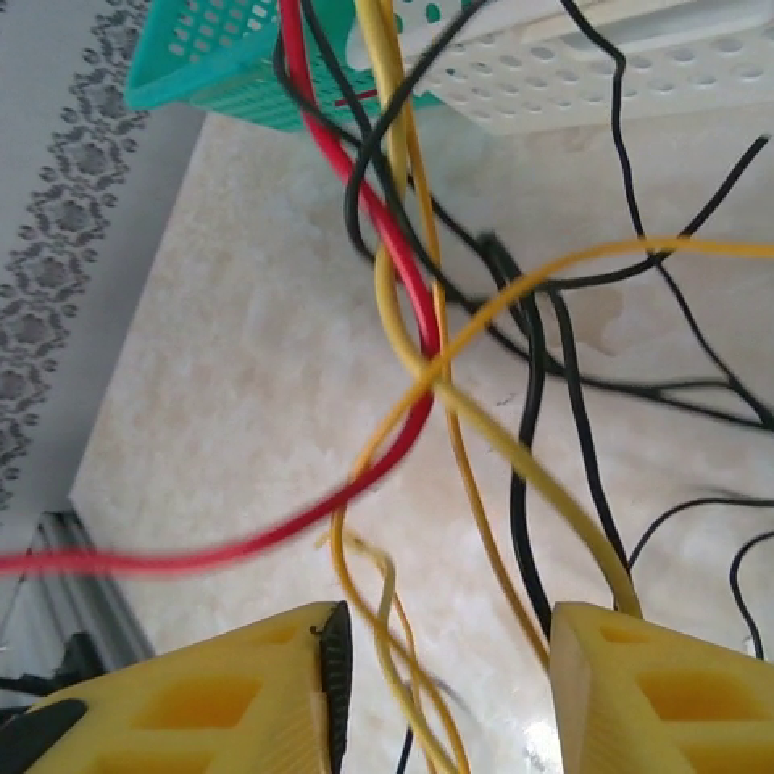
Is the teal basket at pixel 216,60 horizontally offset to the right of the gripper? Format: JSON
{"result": false}

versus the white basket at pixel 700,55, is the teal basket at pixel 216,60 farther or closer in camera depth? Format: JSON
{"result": "farther"}

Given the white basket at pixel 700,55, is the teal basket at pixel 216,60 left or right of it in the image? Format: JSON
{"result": "left"}

